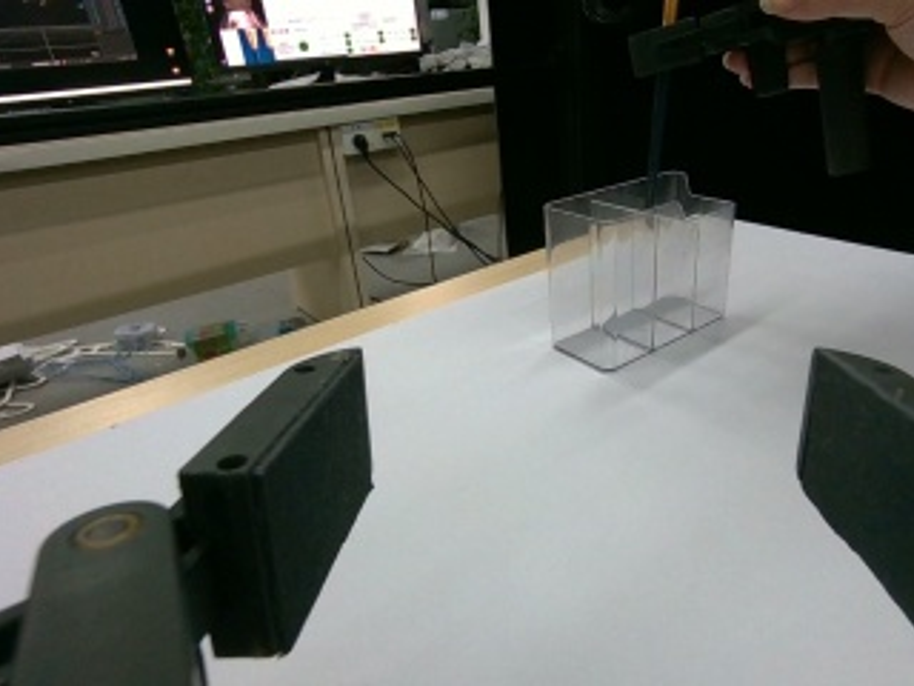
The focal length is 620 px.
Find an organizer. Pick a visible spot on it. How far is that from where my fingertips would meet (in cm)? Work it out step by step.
Where the fingertips would meet: pixel (589, 383), depth ≈ 11.4 cm
Organizer: pixel (641, 235), depth ≈ 37.3 cm
Ahead = object depth - fingertip depth = 37.3 - 11.4 = 25.9 cm
Right of the fingertips ≈ 5.3 cm
Down from the fingertips ≈ -7.2 cm
Straight-line distance = sqrt(ahead^2 + right^2 + down^2) = sqrt(25.9^2 + 5.3^2 + (-7.2)^2) = 27.4 cm
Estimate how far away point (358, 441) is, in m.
0.094
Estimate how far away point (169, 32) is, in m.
1.579
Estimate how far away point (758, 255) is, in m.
0.577
